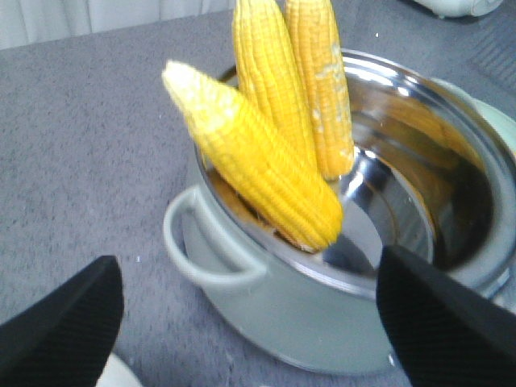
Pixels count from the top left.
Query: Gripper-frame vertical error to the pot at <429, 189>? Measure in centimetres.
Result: down by 6.6 centimetres
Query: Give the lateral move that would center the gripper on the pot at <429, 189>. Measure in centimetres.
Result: right by 15.7 centimetres
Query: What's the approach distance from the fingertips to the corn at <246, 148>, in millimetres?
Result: 116 millimetres
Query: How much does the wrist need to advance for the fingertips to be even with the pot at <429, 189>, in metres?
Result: 0.215 metres
